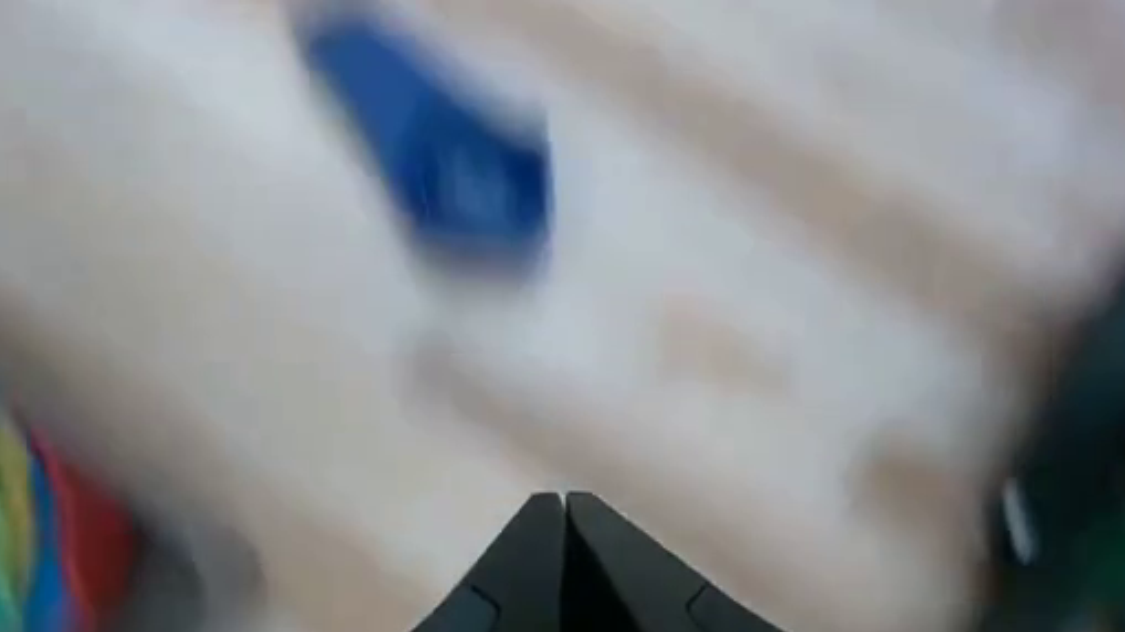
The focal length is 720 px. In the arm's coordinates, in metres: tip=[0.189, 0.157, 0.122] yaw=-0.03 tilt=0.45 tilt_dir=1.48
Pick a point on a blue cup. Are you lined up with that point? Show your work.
Blue cup: pixel (445, 155)
Where the gripper would land: (511, 491)
Error right in the image: about -0.025 m
Error up in the image: about 0.122 m
Image right, in the arm's axes = (cos(yaw), sin(yaw)) = (cos(-0.03), sin(-0.03)) = (1.000, -0.030)
Image up, in the arm's axes = (-sin(yaw), cos(yaw)) = (0.030, 1.000)
Move = error right * image right + error up * image up = -0.025 * (1.000, -0.030) + 0.122 * (0.030, 1.000) = (-0.021, 0.123) m
Target = tip + move = (0.189, 0.157) + (-0.021, 0.123) = (0.168, 0.280) m
Distance to move = sqrt((-0.021)^2 + 0.123^2) = 0.125 m
Lined up (within 0.02 m)? 0.125 >= 0.02, so no
